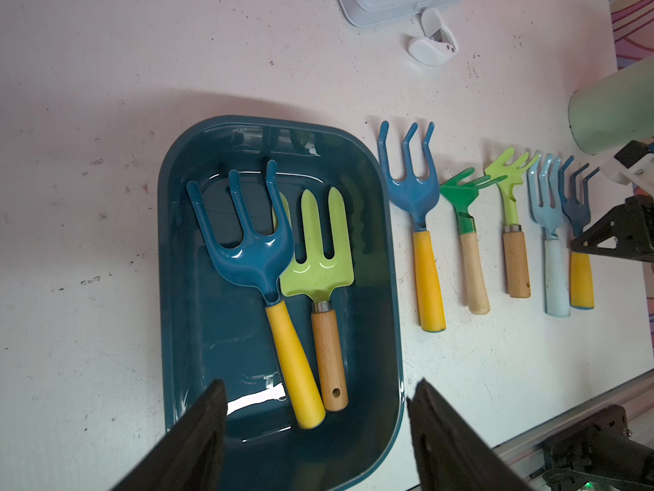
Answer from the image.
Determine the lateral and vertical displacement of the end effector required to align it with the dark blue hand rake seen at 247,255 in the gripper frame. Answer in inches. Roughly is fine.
left: 2, then down: 1
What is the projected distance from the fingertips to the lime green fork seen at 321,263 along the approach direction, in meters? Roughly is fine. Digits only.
0.16
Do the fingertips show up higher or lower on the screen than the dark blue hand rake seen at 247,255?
lower
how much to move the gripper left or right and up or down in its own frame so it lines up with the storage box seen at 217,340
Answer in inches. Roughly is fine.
left: 3, then down: 3
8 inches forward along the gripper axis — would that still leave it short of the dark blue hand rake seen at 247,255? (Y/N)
N
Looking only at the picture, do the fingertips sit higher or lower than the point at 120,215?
lower
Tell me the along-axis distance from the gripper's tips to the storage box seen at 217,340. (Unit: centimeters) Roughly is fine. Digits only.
10
